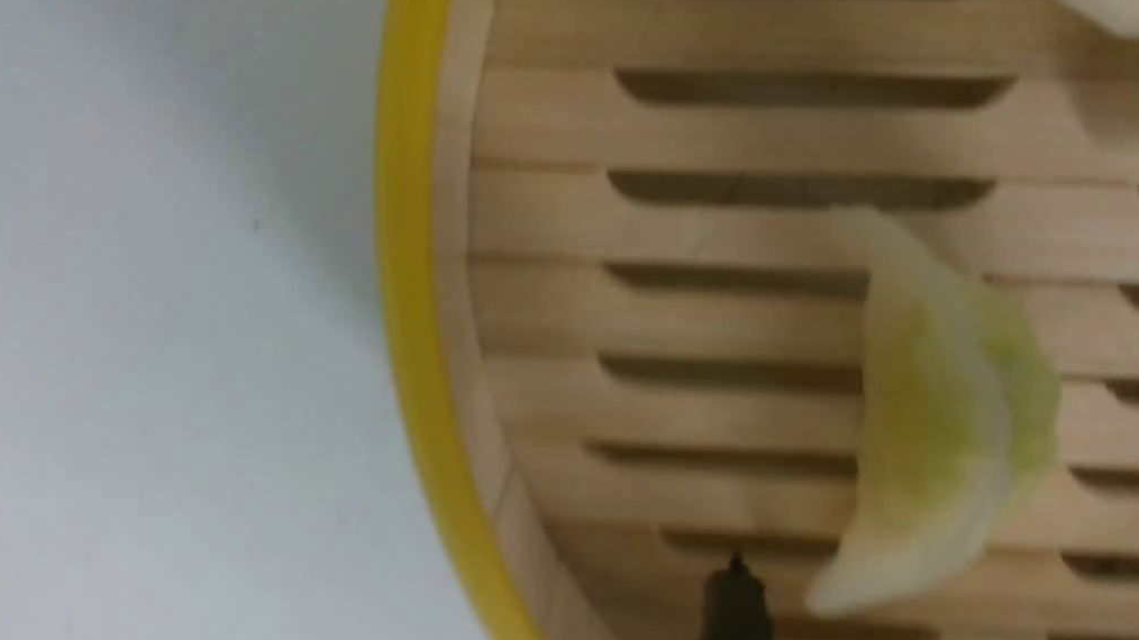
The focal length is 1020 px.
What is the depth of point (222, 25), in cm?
17.0
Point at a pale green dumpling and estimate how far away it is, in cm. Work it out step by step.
Pixel: (934, 427)
Opposite edges: (862, 413), (1055, 427)
Apparent size = √((1055 − 862)² + (427 − 413)²) = 194 px
Actual size ≈ 2.8 cm
Depth = focal length × actual size / apparent size = 1020 × 2.8 / 194 = 14.7 cm
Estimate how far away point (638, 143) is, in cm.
14.1
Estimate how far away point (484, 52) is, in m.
0.137
